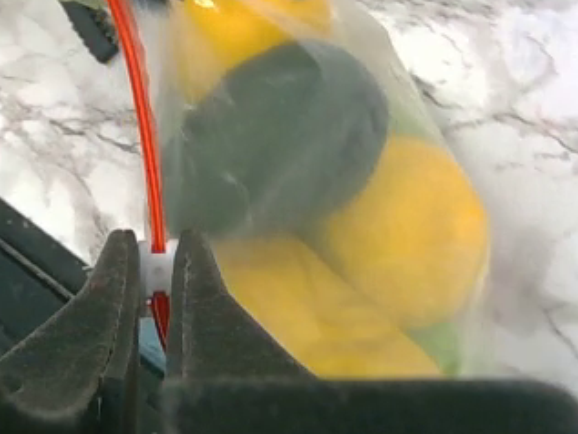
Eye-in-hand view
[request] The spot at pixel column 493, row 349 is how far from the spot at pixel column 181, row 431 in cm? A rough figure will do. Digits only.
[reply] 36
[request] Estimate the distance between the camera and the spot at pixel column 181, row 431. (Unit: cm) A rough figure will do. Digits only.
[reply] 3
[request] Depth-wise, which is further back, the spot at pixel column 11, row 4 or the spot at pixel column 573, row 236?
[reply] spot at pixel column 11, row 4
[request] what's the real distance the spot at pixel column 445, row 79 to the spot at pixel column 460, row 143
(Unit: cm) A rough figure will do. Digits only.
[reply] 3
